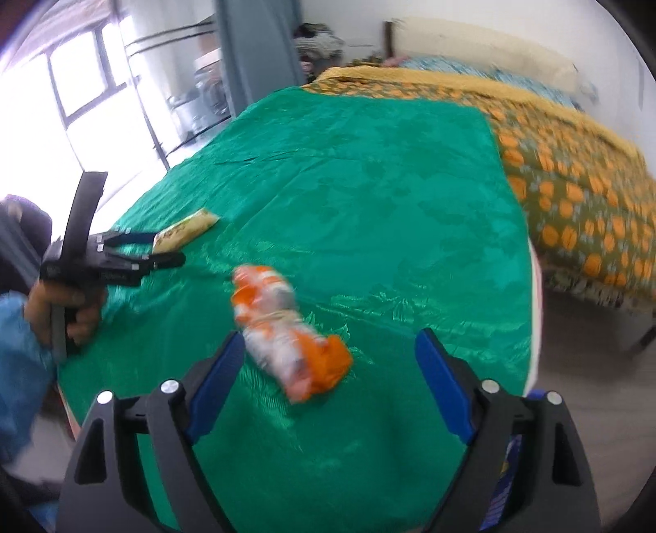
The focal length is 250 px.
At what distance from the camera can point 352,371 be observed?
157 millimetres

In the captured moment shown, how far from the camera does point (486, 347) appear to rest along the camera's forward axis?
14.6 cm

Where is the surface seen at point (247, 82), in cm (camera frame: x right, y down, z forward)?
(-54.6, -131.2, 131.9)

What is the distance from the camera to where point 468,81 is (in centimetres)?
75.6

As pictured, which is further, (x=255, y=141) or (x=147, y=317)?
(x=255, y=141)

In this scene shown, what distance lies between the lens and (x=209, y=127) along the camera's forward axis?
156.6 cm

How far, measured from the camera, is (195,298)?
215 millimetres

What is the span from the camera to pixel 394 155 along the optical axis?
35.2cm

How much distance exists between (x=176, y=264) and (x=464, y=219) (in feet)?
1.011

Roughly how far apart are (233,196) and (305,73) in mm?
2035

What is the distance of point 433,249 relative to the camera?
0.218 m

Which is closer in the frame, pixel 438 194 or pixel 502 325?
pixel 502 325

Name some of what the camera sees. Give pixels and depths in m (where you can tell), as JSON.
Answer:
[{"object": "wrapper", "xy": [184, 233], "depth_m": 0.264}, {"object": "orange-patterned quilt", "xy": [574, 164]}]

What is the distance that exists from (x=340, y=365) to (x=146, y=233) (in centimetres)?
29.1

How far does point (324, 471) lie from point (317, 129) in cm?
54.7

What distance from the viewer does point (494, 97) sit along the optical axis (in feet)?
2.220

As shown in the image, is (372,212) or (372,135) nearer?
(372,212)

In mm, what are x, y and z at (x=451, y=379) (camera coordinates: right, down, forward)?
(45, 39, 77)
